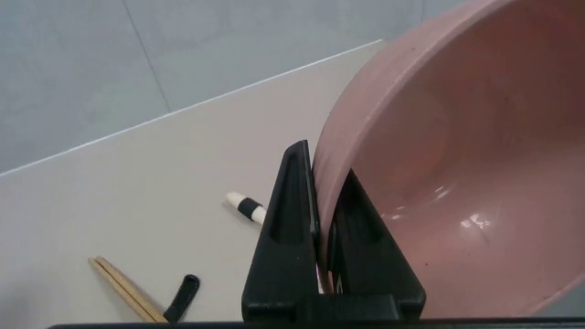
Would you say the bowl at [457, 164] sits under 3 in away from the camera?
no
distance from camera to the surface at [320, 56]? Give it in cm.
74.9 cm
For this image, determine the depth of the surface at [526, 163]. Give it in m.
0.139 m
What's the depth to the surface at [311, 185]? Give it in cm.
9.0 cm
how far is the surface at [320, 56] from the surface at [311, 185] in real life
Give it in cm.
72.1 cm
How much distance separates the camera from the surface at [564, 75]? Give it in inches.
4.5 in
